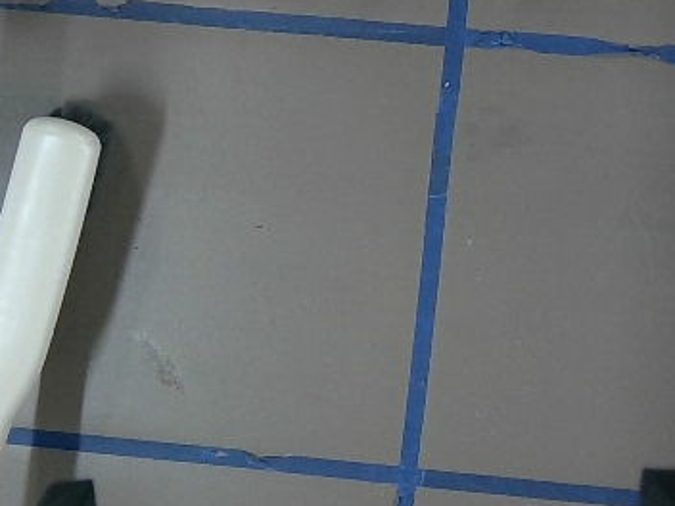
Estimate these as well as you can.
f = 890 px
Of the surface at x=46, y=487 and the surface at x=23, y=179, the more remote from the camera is the surface at x=46, y=487.
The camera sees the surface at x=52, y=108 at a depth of 46.6 centimeters.
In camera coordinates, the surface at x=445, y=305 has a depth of 48.4 centimeters.
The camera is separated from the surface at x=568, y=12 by 45.7 centimeters.
